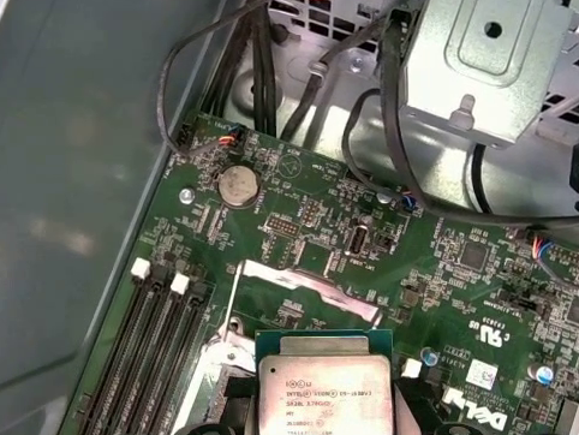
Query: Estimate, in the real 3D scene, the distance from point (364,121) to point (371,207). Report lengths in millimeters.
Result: 49
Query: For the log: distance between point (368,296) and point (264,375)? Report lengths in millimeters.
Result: 100
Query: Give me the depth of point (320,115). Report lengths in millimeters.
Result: 259
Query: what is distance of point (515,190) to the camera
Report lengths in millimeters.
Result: 249
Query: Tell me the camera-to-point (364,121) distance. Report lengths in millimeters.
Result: 256
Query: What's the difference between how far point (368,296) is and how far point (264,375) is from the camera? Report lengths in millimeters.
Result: 88
